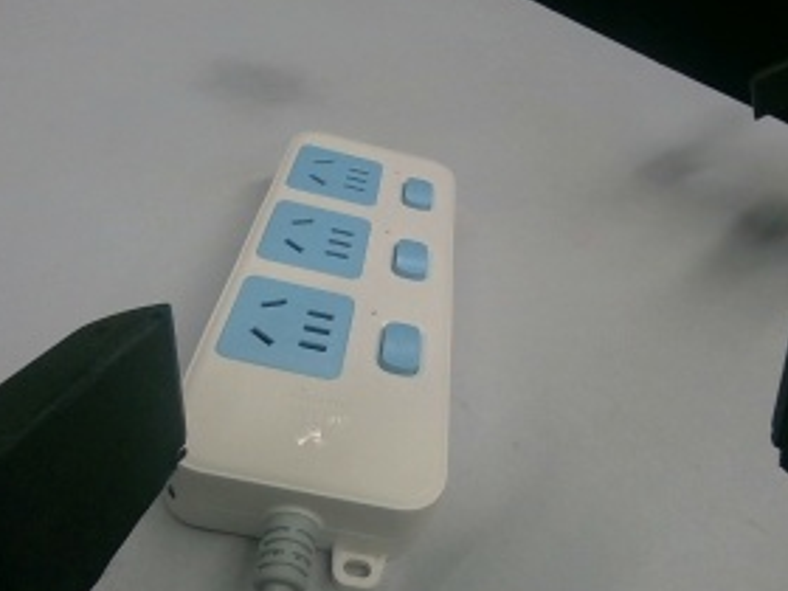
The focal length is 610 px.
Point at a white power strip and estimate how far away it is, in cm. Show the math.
Position in the image: (316, 386)
Edge pixels: (216, 302), (449, 401)
Size in the image = √((449 − 216)² + (401 − 302)²) = 253 px
Real size ≈ 7.4 cm
Distance = focal length × real size / size in the image = 610 × 7.4 / 253 = 17.8 cm
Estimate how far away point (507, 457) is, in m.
0.199
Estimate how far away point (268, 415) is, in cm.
15.5
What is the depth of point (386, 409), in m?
0.165
